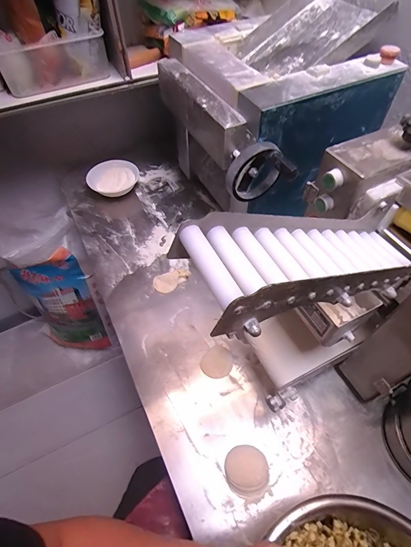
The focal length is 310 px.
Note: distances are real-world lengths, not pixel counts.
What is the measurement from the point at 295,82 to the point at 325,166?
0.239 m

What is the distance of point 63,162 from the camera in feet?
3.349

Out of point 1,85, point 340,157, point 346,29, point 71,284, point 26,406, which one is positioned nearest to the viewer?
point 340,157

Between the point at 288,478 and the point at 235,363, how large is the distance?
0.232 meters

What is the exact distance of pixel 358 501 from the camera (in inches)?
18.04

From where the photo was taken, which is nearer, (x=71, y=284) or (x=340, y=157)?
(x=340, y=157)

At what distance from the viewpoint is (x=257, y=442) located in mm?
603

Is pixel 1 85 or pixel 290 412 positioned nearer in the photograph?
pixel 290 412

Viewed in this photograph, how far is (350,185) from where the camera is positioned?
17.63 inches

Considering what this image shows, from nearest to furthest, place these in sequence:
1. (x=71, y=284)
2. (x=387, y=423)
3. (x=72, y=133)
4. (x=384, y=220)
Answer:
(x=384, y=220) → (x=387, y=423) → (x=72, y=133) → (x=71, y=284)

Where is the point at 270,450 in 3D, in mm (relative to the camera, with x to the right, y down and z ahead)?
(125, 342, 592)

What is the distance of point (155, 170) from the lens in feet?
3.610

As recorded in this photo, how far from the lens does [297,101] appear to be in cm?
58.0

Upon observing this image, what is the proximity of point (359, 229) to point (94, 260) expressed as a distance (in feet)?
2.248

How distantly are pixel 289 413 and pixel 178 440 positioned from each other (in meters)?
0.232

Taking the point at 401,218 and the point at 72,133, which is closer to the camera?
the point at 401,218

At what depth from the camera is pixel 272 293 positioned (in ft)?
0.852

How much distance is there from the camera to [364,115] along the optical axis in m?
0.693

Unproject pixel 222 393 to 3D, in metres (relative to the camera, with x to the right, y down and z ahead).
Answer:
(0.038, 0.261, 0.667)

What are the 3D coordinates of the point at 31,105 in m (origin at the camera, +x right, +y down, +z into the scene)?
(-0.427, -0.412, 0.759)

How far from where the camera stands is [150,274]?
841 mm

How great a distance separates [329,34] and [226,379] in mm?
825
